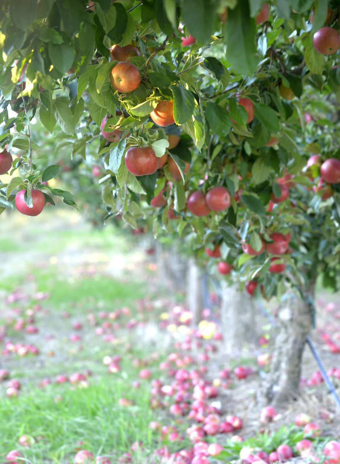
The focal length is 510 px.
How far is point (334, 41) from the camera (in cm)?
118.2
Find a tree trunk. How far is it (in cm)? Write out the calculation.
Pixel: (288, 348)
Opposite edges: (274, 405), (313, 282)
Size in pixels = √((313 − 274)² + (405 − 282)²) = 129 px
Real size ≈ 58.8 cm
Depth = focal length × real size / size in pixels = 510 × 58.8 / 129 = 232.5 cm
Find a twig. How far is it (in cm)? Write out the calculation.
Pixel: (153, 54)
Opposite edges: (142, 79), (168, 35)
Size in pixels = √((168 − 142)² + (79 − 35)²) = 51 px
Real size ≈ 10.9 cm
Depth = focal length × real size / size in pixels = 510 × 10.9 / 51 = 109.0 cm
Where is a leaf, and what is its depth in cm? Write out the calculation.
Pixel: (182, 103)
Opposite edges: (180, 84), (184, 122)
Size in pixels = √((184 − 180)² + (122 − 84)²) = 38 px
Real size ≈ 7.8 cm
Depth = focal length × real size / size in pixels = 510 × 7.8 / 38 = 104.7 cm
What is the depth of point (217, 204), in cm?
140.6
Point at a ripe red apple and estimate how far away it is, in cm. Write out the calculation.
Pixel: (141, 160)
Opposite edges: (124, 157), (159, 165)
Size in pixels = √((159 − 124)² + (165 − 157)²) = 36 px
Real size ≈ 7.8 cm
Depth = focal length × real size / size in pixels = 510 × 7.8 / 36 = 110.5 cm
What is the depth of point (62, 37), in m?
0.943
